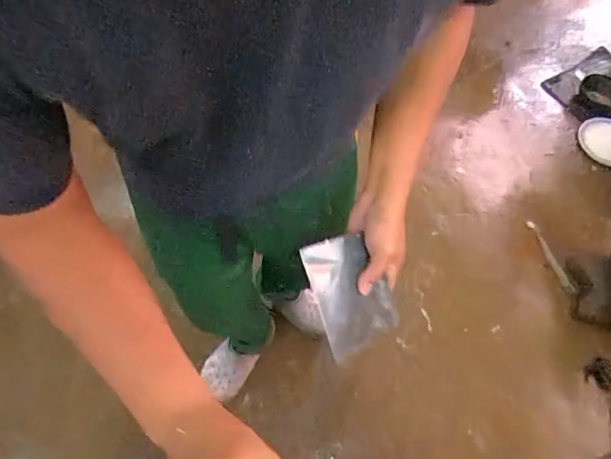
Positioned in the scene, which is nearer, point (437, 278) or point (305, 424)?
point (305, 424)

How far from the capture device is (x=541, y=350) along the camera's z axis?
1.523 meters

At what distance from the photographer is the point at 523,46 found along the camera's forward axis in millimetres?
2221

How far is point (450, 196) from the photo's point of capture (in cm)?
176.8

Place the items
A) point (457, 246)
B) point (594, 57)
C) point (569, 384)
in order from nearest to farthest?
point (569, 384), point (457, 246), point (594, 57)

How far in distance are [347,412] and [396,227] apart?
981 mm

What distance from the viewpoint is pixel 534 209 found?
5.824 feet

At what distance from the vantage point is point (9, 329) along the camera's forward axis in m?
1.531

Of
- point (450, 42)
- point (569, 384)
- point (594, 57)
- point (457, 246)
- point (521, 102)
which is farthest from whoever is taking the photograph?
point (594, 57)

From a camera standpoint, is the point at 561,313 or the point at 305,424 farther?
the point at 561,313

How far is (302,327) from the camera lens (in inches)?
55.18

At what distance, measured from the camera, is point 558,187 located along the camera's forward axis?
6.025 ft

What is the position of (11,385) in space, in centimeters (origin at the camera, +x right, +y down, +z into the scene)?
(-96.3, 50.9, 144.9)

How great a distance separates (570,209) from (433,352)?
84.3 centimetres

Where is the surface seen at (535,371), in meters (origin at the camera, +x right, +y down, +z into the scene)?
(0.776, 0.476, 1.492)

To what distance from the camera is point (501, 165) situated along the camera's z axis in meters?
1.884

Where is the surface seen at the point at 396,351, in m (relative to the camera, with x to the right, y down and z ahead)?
(0.304, 0.406, 1.477)

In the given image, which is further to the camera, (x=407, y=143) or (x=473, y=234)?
(x=473, y=234)

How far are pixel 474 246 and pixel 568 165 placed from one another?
623 millimetres

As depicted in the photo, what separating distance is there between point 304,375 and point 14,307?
3.465ft

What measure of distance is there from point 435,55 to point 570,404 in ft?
4.540

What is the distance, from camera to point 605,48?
2320mm

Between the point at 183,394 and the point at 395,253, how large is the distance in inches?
11.28
